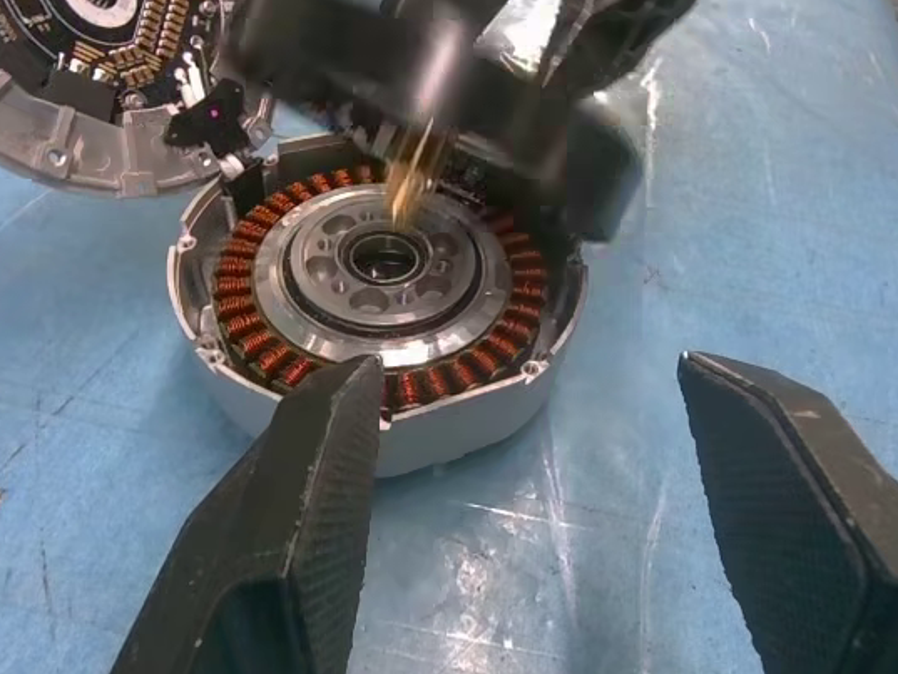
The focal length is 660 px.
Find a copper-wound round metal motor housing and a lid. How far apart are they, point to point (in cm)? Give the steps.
Copper-wound round metal motor housing: at (465, 300), depth ≈ 14.6 cm
Lid: at (71, 20), depth ≈ 13.9 cm
Difference in the image plane ≈ 10.5 cm
Depth difference = 14.6 - 13.9 = 0.7 cm
Straight-line distance = √(difference in the image plane² + depth difference²) = √(10.5² + 0.7²) = 10.5 cm
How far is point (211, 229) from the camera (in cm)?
15.2
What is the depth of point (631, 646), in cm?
12.9
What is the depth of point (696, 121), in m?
0.247
